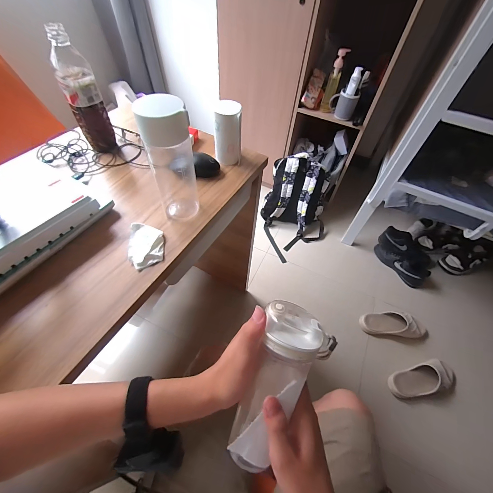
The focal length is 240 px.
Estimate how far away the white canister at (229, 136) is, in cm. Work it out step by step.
Edges: (227, 99), (227, 165)
True size across the view ≈ 15.1 cm
Size in pixels = 165 − 99 = 66 px
Distance from the camera = focal length × true size ÷ size in pixels = 240 × 15.1 ÷ 66 = 54.9 cm
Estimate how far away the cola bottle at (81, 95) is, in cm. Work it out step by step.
Edges: (53, 22), (105, 153)
True size across the view ≈ 29.9 cm
Size in pixels = √((105 − 53)² + (153 − 22)²) = 141 px
Distance from the camera = focal length × true size ÷ size in pixels = 240 × 29.9 ÷ 141 = 50.9 cm
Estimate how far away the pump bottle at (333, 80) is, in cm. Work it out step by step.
Edges: (345, 47), (323, 112)
True size across the view ≈ 30.9 cm
Size in pixels = √((345 − 323)² + (112 − 47)²) = 69 px
Distance from the camera = focal length × true size ÷ size in pixels = 240 × 30.9 ÷ 69 = 107.5 cm
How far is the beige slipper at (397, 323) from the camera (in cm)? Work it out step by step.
Edges: (359, 323), (425, 328)
True size across the view ≈ 30.4 cm
Size in pixels = √((425 − 359)² + (328 − 323)²) = 66 px
Distance from the camera = focal length × true size ÷ size in pixels = 240 × 30.4 ÷ 66 = 110.5 cm
